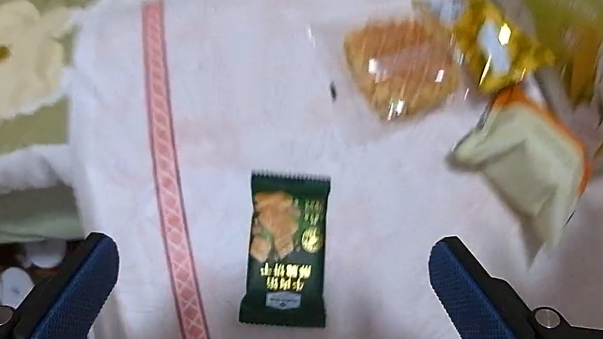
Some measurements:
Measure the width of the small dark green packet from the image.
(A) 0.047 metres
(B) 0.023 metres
(A)

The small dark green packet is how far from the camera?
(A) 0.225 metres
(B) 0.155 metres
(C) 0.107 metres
(A)

